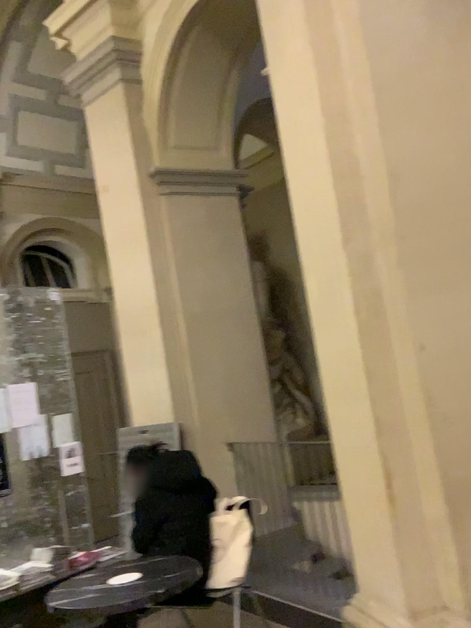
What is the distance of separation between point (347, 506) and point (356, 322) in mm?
1022

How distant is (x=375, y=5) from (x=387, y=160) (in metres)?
0.75

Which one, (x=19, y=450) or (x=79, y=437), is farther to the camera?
(x=79, y=437)

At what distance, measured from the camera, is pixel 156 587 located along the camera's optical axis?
2631 mm

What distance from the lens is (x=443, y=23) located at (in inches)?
125

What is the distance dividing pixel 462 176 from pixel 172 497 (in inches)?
84.1

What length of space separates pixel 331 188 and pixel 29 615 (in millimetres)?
3294

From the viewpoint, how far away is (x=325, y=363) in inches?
135

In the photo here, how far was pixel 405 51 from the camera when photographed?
10.2ft

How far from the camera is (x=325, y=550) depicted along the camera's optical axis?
452cm

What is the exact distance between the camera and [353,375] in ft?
10.3

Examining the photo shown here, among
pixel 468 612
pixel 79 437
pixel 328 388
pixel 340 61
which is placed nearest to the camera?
pixel 468 612

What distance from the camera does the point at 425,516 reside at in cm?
293

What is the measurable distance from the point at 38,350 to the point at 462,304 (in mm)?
3100

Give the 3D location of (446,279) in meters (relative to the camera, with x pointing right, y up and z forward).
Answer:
(0.96, 0.16, 2.99)

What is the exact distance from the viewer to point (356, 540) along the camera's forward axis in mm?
3389

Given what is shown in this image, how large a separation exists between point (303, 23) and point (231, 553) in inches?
106

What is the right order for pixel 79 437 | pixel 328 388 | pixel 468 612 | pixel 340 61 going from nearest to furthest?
pixel 468 612, pixel 340 61, pixel 328 388, pixel 79 437

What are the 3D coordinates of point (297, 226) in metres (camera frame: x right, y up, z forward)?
(0.33, 0.47, 3.52)

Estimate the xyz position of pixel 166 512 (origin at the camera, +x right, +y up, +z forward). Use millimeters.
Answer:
(-351, -1012, 3373)

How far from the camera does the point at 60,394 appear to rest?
16.2ft

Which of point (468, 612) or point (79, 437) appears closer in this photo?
point (468, 612)
